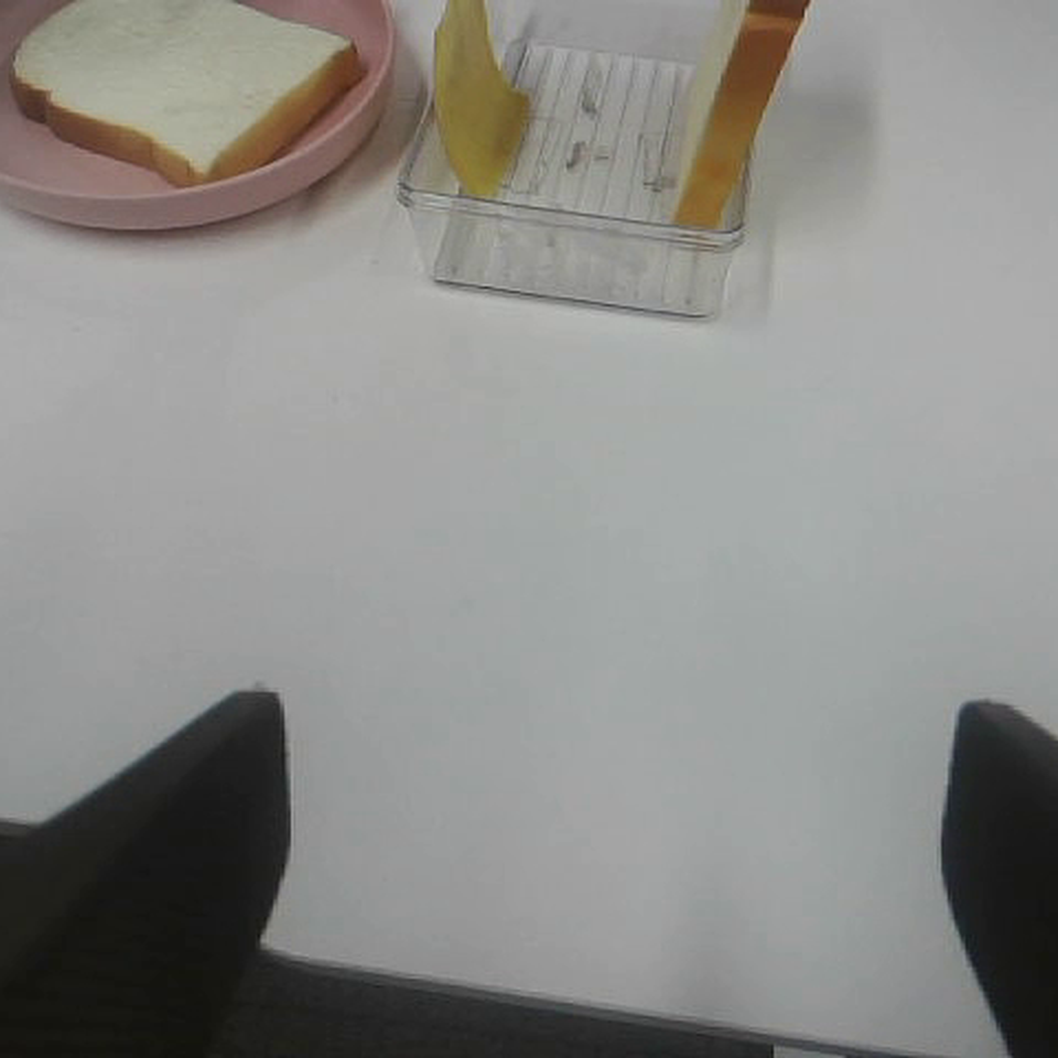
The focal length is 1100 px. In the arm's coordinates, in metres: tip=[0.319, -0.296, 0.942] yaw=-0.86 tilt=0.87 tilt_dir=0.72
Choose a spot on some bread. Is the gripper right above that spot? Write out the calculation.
Bread: pixel (192, 89)
Where the gripper would land: (608, 975)
Offset right in the picture ≈ -0.176 m
Offset up in the picture ≈ 0.343 m
Picture right, in the arm's axes = (cos(yaw), sin(yaw)) = (cos(-0.86), sin(-0.86)) = (0.652, -0.758)
Picture up, in the arm's axes = (-sin(yaw), cos(yaw)) = (0.758, 0.652)
Move = offset right * picture right + offset up * picture up = -0.176 * (0.652, -0.758) + 0.343 * (0.758, 0.652) = (0.145, 0.357) m
Target = tip + move = (0.319, -0.296) + (0.145, 0.357) = (0.464, 0.061) m
Distance to move = sqrt(0.145^2 + 0.357^2) = 0.385 m
Lined up (within 0.02 m)? 0.385 >= 0.02, so no
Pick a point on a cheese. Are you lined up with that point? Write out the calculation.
Cheese: pixel (481, 111)
Where the gripper would land: (608, 975)
Offset right in the picture ≈ -0.056 m
Offset up in the picture ≈ 0.338 m
Picture right, in the arm's axes = (cos(yaw), sin(yaw)) = (cos(-0.86), sin(-0.86)) = (0.652, -0.758)
Picture up, in the arm's axes = (-sin(yaw), cos(yaw)) = (0.758, 0.652)
Move = offset right * picture right + offset up * picture up = -0.056 * (0.652, -0.758) + 0.338 * (0.758, 0.652) = (0.220, 0.263) m
Target = tip + move = (0.319, -0.296) + (0.220, 0.263) = (0.539, -0.033) m
Distance to move = sqrt(0.220^2 + 0.263^2) = 0.343 m
Lined up (within 0.02 m)? 0.343 >= 0.02, so no
